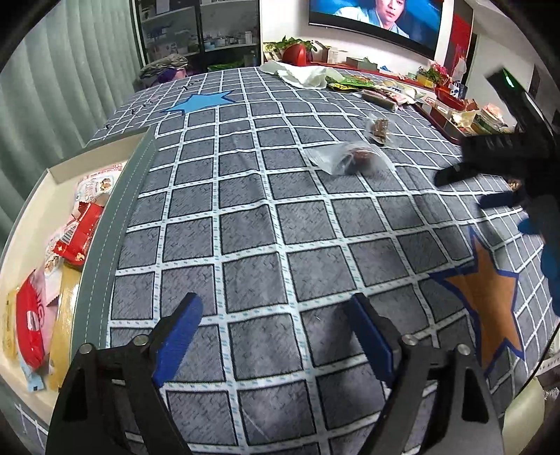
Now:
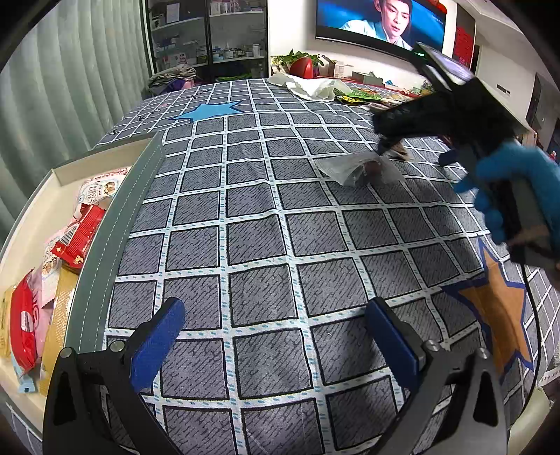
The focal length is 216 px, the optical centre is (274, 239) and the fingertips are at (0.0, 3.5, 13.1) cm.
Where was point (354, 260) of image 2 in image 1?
[342, 248]
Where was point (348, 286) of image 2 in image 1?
[336, 272]
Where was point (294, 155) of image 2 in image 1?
[284, 144]
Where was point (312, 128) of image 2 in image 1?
[303, 117]
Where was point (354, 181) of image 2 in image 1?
[343, 170]
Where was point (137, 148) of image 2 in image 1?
[130, 143]
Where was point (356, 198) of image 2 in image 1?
[345, 187]
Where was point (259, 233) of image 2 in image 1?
[250, 223]
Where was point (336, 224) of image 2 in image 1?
[324, 213]
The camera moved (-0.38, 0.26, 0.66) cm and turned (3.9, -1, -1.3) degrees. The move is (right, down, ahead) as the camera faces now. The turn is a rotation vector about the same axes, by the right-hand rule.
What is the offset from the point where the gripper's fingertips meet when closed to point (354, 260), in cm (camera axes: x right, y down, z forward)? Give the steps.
In image 1: (342, 248)
Lens distortion: small
Corrected for the turn = (342, 248) rotated by (-3.9, 1, 1.3) degrees = (346, 264)
Shift in x = 346 − 354 = -8 px, too small to triangulate
Estimated depth ≈ 12.9 cm
Right of the camera ≈ 5.0 cm
Down from the camera ≈ 1.4 cm
From the fingertips = (right, down, depth) − fingertips = (5.0, 1.4, 12.9) − (0.0, 3.5, 13.1) = (5.0, -2.1, -0.2) cm
Between the fingers? no
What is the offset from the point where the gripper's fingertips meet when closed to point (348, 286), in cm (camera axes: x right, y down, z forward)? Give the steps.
In image 1: (336, 272)
Lens distortion: small
Corrected for the turn = (336, 272) rotated by (-3.9, 1, 1.3) degrees = (340, 289)
Shift in x = 340 − 348 = -8 px, too small to triangulate
Estimated depth ≈ 11.8 cm
Right of the camera ≈ 4.3 cm
Down from the camera ≈ 2.7 cm
From the fingertips = (right, down, depth) − fingertips = (4.3, 2.7, 11.8) − (0.0, 3.5, 13.1) = (4.3, -0.8, -1.3) cm
Between the fingers? maybe
